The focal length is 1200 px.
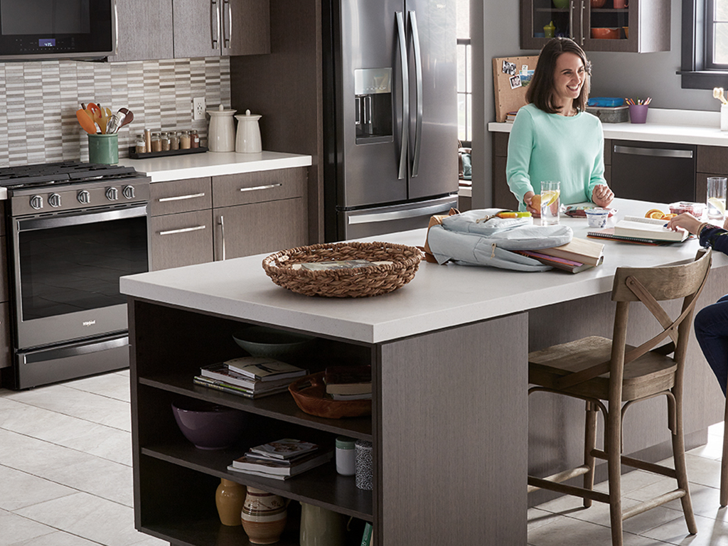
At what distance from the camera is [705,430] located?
410 centimetres

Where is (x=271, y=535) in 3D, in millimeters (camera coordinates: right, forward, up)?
(-230, 3020, -658)

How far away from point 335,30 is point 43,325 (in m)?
2.04

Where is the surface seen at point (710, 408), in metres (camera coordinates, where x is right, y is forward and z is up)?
(1.18, 4.05, -0.46)

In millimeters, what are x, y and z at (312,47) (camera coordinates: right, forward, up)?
(-256, 5980, 1122)

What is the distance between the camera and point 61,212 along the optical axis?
504cm

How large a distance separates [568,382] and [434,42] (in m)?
3.43

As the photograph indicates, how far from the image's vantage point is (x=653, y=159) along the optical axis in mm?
6585

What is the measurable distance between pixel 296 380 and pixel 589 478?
109cm

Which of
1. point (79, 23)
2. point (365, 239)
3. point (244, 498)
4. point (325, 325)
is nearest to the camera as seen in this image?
point (325, 325)

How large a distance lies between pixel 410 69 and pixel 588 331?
281 cm

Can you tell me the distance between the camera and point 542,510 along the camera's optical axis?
3.57 metres

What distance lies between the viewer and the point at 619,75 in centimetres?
736

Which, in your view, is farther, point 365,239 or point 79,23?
point 79,23

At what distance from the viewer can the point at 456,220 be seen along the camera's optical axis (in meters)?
3.26

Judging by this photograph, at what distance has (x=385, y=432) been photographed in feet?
8.54

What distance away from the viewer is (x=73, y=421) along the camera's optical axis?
4.60 metres

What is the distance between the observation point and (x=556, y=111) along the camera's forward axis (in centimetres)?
442

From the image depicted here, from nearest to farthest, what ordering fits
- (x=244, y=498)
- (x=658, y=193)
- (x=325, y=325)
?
(x=325, y=325) → (x=244, y=498) → (x=658, y=193)

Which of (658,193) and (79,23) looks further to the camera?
(658,193)

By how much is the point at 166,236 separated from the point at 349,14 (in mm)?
1427

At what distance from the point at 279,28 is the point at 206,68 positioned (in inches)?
20.0

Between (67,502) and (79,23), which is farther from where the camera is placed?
(79,23)
